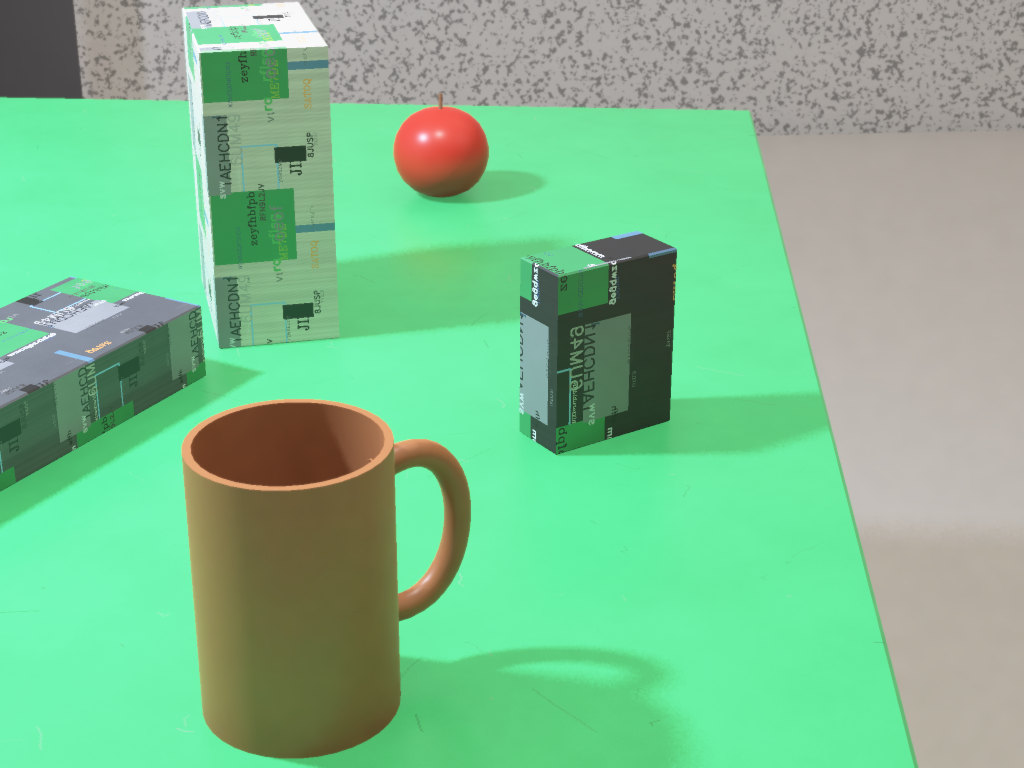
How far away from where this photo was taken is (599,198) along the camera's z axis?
1148mm

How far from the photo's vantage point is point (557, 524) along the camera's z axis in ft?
2.439

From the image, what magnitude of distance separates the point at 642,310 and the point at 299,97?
209 millimetres

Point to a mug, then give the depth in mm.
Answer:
[306,571], 565 mm

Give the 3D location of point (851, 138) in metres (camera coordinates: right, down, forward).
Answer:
(0.700, -0.506, 3.650)

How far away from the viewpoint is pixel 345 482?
559mm

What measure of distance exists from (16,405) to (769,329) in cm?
39.5

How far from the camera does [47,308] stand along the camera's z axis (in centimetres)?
86.3

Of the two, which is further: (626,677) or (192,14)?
(192,14)

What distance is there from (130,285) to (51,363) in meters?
0.205

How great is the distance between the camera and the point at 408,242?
1068mm

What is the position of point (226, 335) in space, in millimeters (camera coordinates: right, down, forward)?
(-147, -25, 913)

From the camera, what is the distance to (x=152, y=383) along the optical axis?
2.778 ft

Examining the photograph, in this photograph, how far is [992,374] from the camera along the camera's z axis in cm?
254.0

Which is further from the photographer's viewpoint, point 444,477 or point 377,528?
point 444,477

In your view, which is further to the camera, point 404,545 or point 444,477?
point 404,545

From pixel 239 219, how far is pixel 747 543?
32.0 cm

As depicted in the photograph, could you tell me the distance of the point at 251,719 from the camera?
0.589 m
